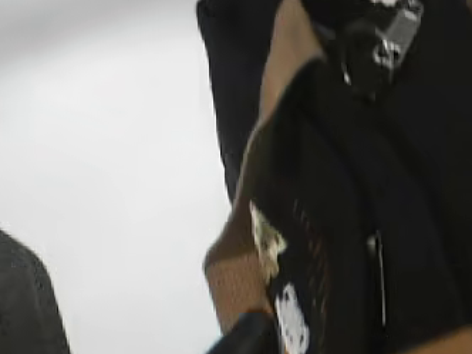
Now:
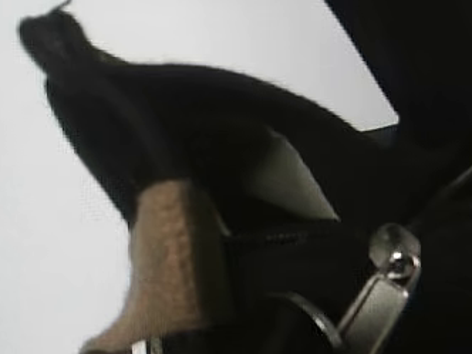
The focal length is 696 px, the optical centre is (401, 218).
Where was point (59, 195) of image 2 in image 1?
[147, 203]
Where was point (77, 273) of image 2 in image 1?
[177, 252]
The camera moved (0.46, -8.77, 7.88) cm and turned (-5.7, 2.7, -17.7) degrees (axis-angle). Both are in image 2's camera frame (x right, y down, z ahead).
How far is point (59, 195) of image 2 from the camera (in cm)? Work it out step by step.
In image 1: (147, 203)
Lens distortion: small
With the camera's turn undone = (147, 203) rotated by (5.7, -2.7, 17.7) degrees = (134, 49)
Disparity in y = 49 - 195 = -146 px
Pixels from centre = 49 - 218 = -169 px
Depth = (focal length · move down - pixels from centre · move ahead) / disparity = (696 · (-8.77) - (-169) · 7.88) / (-146) = (-6103.92 - (-1331.72)) / (-146) = -4772.2 / (-146) = 32.7 cm
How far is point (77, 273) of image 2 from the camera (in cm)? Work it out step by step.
In image 1: (177, 252)
Lens distortion: small
With the camera's turn undone = (177, 252) rotated by (5.7, -2.7, 17.7) degrees = (150, 107)
Disparity in y = 107 - 273 = -166 px
Pixels from centre = 107 - 218 = -111 px
Depth = (focal length · move down - pixels from centre · move ahead) / disparity = (696 · (-8.77) - (-111) · 7.88) / (-166) = (-6103.92 - (-874.68)) / (-166) = -5229.24 / (-166) = 31.5 cm
